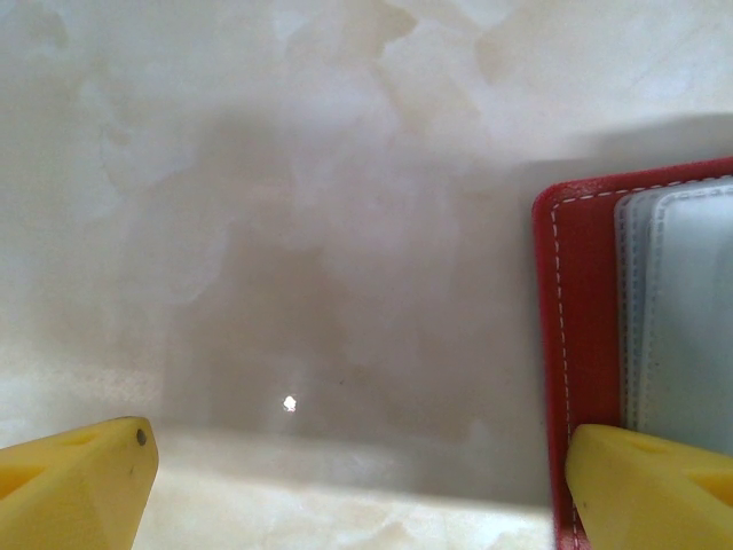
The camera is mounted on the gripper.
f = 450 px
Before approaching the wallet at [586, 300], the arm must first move 4.3 cm to the right and 3.1 cm up.
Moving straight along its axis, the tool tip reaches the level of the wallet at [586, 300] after 0.6 cm.
